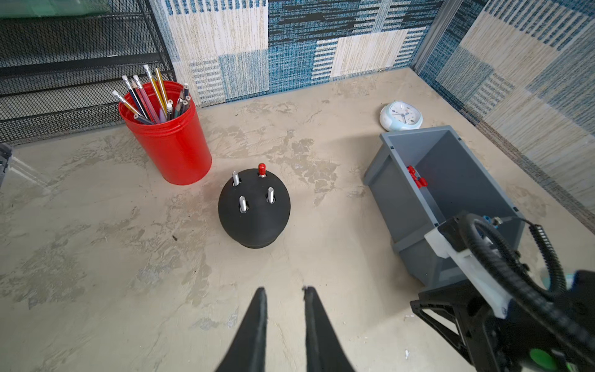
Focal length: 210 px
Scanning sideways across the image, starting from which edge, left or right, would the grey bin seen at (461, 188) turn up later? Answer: left
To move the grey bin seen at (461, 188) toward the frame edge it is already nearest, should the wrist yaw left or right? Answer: left
